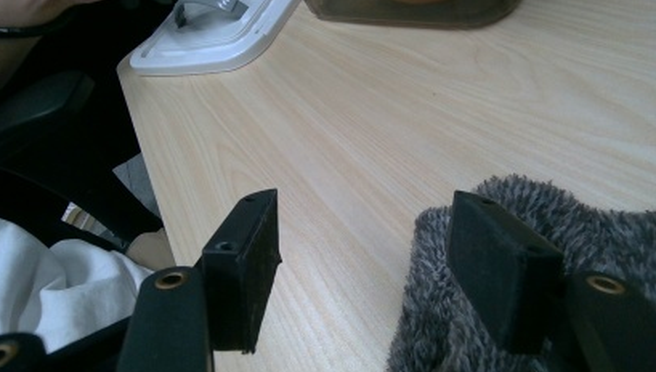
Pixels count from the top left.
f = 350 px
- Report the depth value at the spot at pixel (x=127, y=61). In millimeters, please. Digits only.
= 524
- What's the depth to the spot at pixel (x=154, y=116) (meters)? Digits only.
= 0.380
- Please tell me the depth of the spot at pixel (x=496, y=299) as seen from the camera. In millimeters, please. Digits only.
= 74
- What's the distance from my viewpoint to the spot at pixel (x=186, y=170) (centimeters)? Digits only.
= 29.7
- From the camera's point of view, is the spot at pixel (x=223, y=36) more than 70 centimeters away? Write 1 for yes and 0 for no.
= 0
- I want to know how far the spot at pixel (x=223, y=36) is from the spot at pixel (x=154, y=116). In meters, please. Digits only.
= 0.115
